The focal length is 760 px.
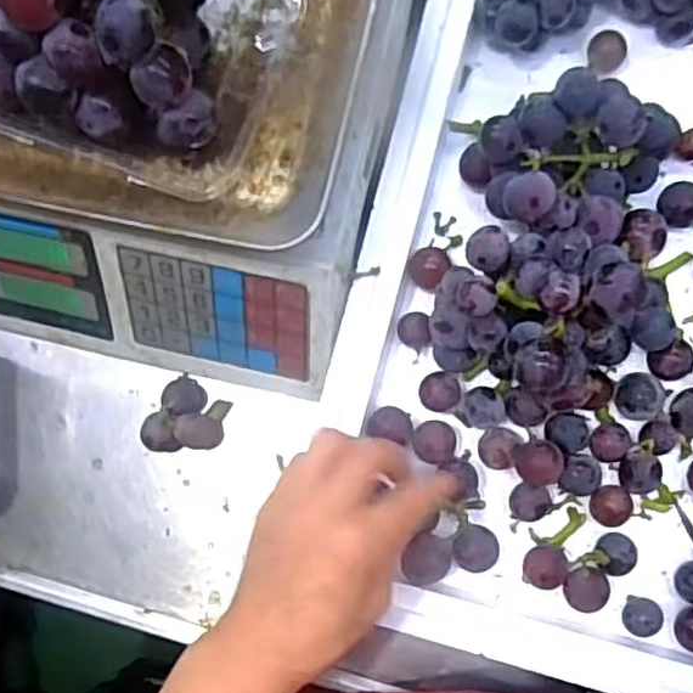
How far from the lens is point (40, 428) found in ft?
1.663

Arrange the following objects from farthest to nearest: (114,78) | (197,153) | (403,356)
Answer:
(403,356)
(197,153)
(114,78)

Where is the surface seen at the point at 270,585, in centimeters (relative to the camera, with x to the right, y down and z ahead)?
(-3.4, 10.7, 33.1)

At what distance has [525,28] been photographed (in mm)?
437

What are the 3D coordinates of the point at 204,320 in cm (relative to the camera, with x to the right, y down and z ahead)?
(-8.1, -1.3, 44.7)

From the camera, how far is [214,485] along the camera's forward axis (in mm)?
483

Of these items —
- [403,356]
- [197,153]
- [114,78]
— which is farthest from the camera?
[403,356]

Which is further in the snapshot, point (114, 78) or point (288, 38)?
point (288, 38)

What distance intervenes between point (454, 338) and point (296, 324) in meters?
0.088

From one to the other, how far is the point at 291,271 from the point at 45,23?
15.0 cm

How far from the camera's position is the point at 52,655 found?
1370 mm

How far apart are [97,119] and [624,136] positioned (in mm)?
251

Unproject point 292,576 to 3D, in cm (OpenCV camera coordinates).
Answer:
(-2.4, 10.1, 32.6)

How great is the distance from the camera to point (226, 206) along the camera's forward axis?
39.3 centimetres

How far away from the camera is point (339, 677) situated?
0.460 metres

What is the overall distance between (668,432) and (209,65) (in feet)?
1.026

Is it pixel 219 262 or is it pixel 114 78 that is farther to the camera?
pixel 219 262

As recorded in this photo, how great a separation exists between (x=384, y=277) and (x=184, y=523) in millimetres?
202

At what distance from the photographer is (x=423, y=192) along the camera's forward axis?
0.446 metres

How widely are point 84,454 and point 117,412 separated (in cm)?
3.5

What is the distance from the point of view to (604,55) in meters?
0.456

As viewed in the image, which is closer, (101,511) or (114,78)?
(114,78)

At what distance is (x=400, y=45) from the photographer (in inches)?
17.10
